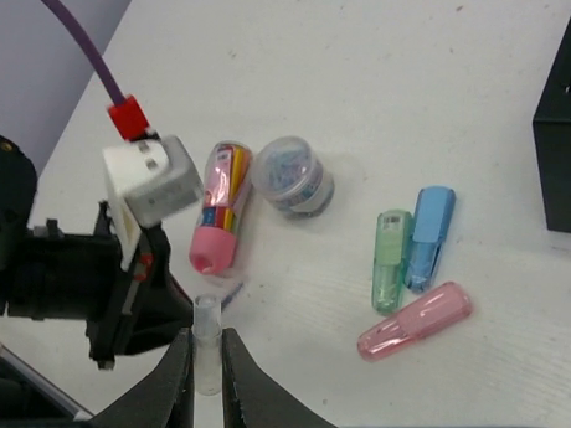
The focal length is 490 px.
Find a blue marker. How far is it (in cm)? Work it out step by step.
Location: (436, 200)
Endpoints: (418, 291), (439, 187)
Apparent size = sqrt((439 - 418)**2 + (291 - 187)**2) = 106 px
Physical size ~ 8.4 cm
Depth = focal length * physical size / apparent size = 490 * 8.4 / 106 = 38.8 cm
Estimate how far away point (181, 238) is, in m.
0.54
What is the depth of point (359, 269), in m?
0.40
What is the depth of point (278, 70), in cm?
55.1
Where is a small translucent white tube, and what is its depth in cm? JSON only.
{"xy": [207, 328], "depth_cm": 14.4}
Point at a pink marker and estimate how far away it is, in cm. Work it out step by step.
Location: (445, 305)
Endpoints: (357, 349), (466, 295)
Apparent size = sqrt((466 - 357)**2 + (349 - 295)**2) = 122 px
Physical size ~ 8.6 cm
Depth = focal length * physical size / apparent size = 490 * 8.6 / 122 = 34.5 cm
